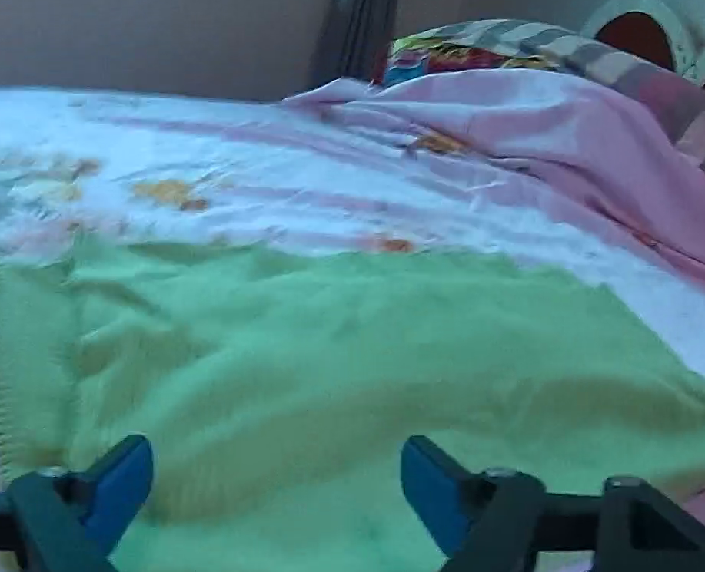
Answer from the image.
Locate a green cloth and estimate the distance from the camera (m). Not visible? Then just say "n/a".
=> 334,358, 0.283 meters
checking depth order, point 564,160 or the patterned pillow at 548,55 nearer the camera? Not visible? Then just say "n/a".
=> point 564,160
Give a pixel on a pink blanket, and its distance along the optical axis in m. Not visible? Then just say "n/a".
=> 563,150, 0.764 meters
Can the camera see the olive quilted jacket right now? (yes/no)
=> no
